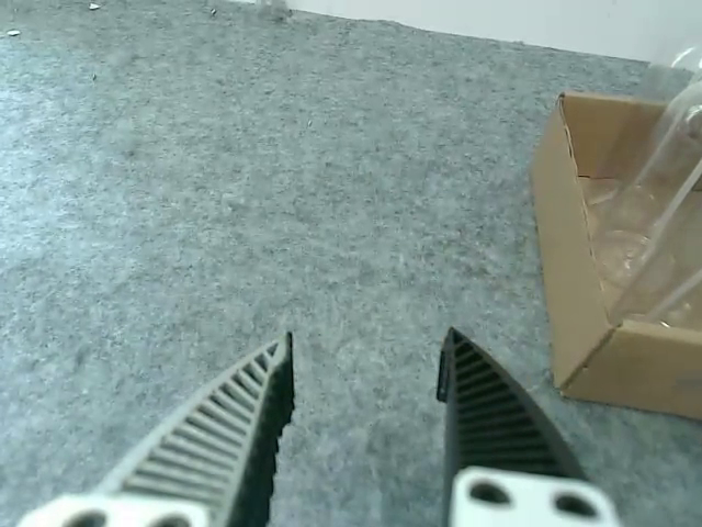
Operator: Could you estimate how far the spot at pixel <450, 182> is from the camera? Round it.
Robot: about 25 centimetres
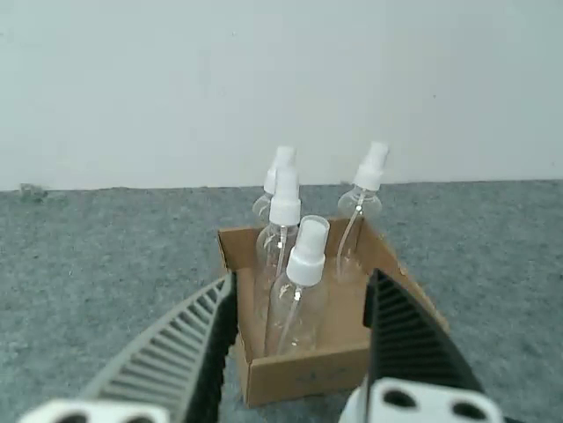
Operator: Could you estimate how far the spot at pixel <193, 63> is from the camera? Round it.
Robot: about 44 centimetres
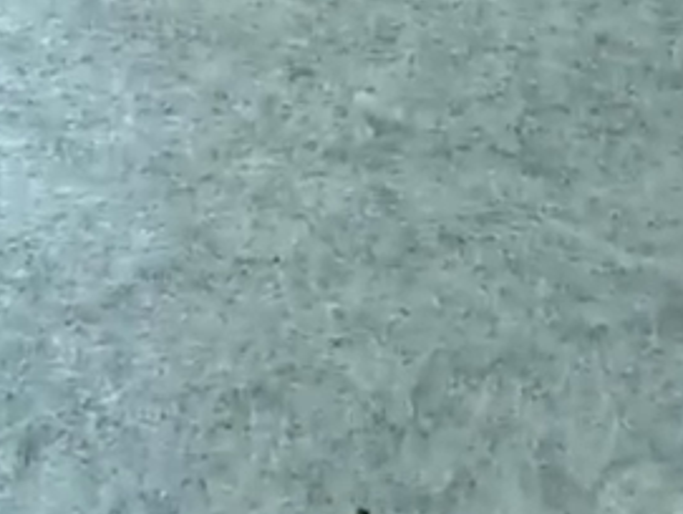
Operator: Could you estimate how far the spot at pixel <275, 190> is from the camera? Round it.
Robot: about 23 centimetres
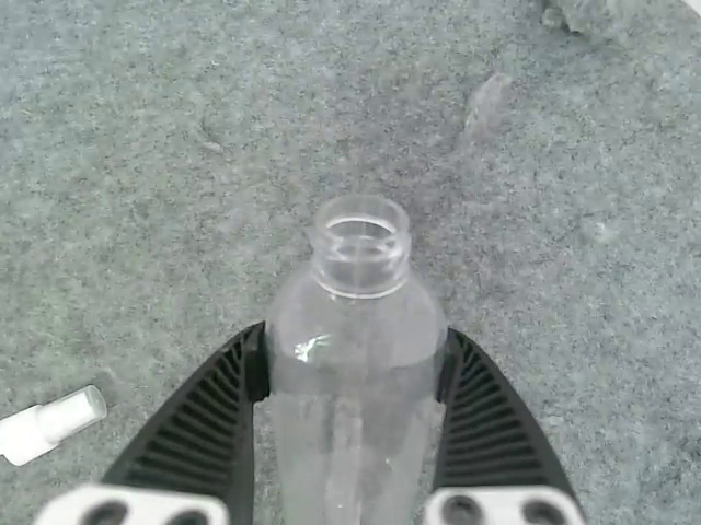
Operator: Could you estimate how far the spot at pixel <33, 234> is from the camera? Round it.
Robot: about 27 centimetres
